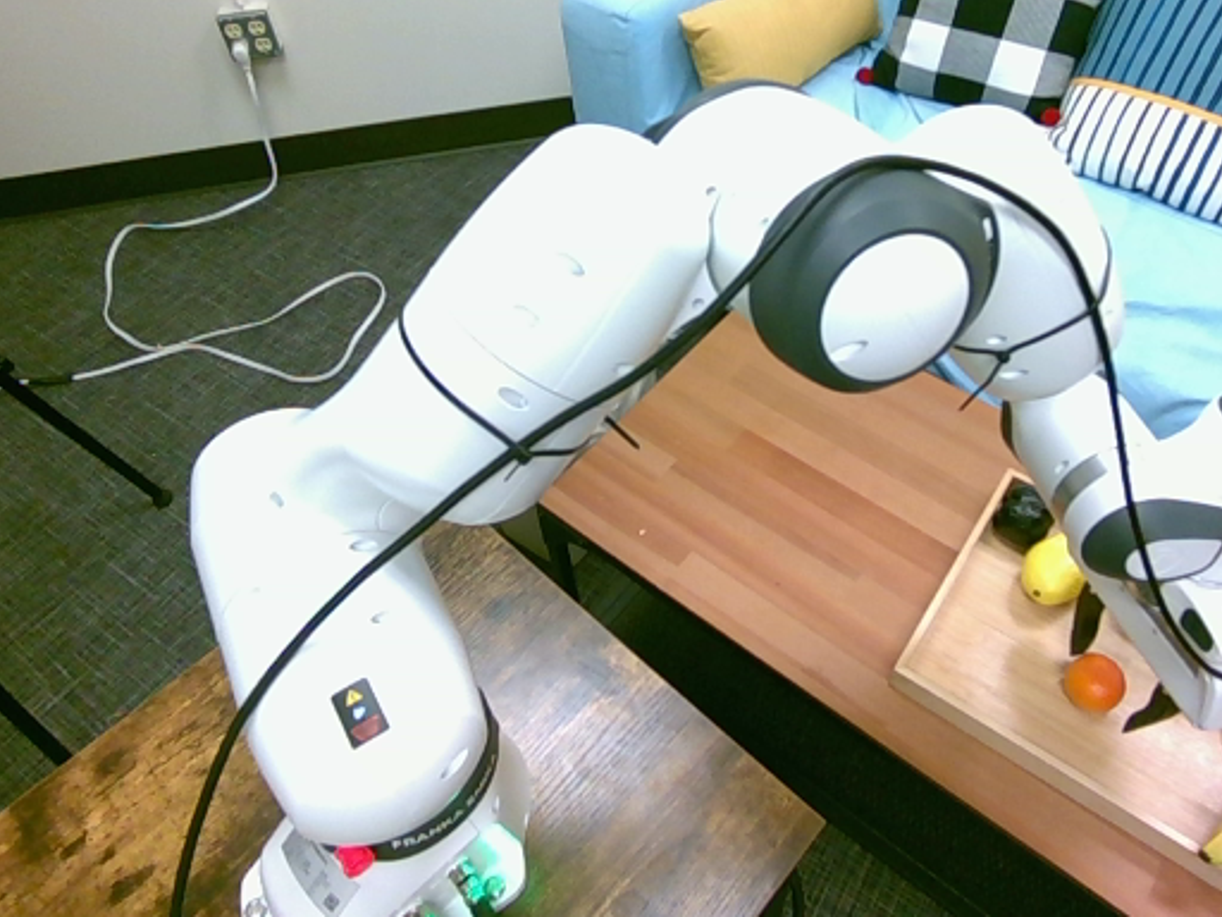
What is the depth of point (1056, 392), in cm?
53.9
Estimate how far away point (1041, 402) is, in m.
0.548
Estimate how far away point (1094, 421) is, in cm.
71.4
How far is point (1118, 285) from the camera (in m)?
0.519
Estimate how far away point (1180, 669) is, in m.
0.768
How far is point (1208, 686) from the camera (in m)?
0.734
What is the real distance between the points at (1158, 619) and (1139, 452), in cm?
19.7
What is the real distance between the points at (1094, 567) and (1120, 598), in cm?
18.5
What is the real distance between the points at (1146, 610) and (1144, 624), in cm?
1.4
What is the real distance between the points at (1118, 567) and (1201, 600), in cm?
11.0
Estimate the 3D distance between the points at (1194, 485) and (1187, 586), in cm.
11.7
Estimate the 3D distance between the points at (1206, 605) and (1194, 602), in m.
0.008
